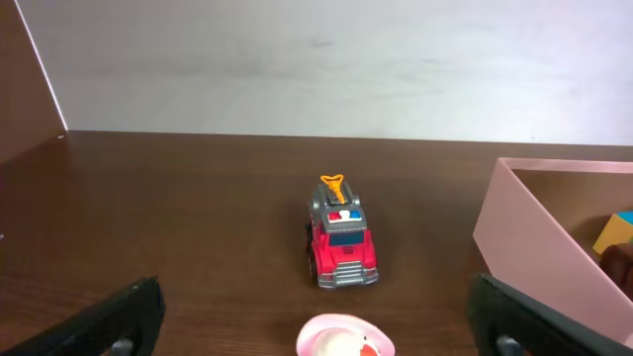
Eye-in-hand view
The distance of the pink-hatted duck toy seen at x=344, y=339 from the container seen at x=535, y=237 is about 7 in.
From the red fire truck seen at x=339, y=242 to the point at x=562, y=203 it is 10 in.
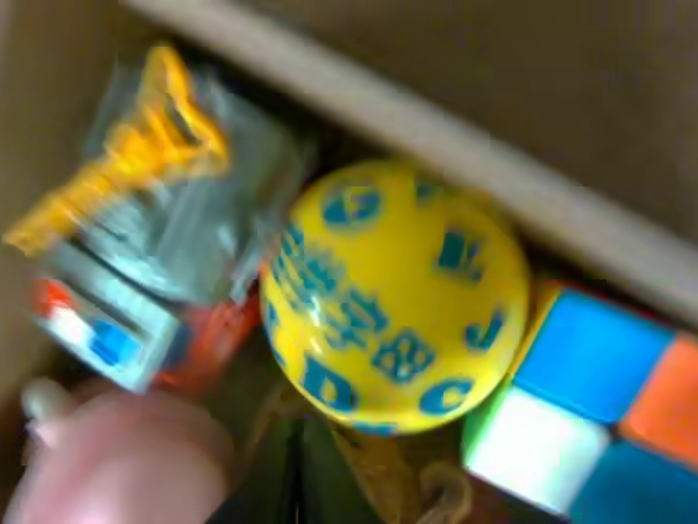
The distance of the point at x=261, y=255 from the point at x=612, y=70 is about 5 in.
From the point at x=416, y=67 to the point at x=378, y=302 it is 4 in.
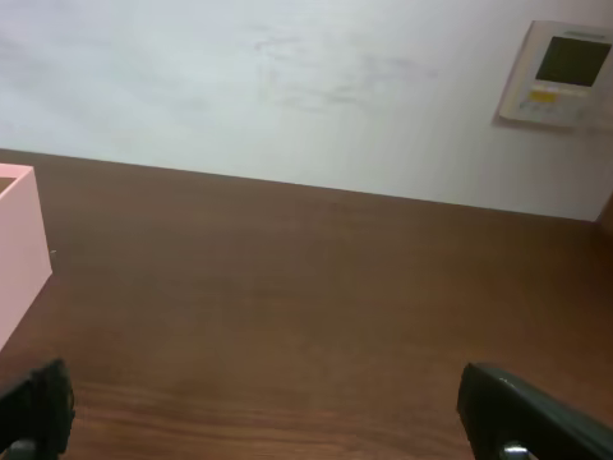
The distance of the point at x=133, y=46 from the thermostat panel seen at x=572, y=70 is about 22 in.
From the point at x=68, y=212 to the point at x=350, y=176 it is 15 in.
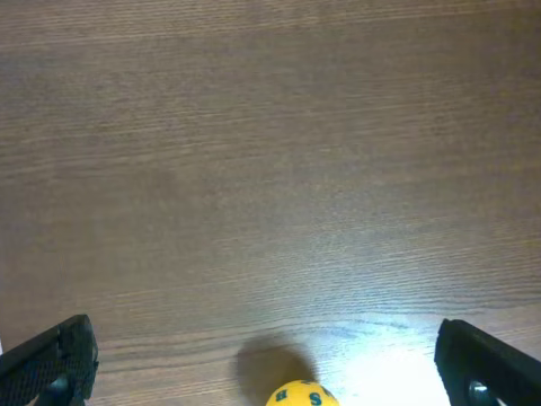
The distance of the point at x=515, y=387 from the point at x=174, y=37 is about 12 in.
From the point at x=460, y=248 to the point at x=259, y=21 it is 11 in.
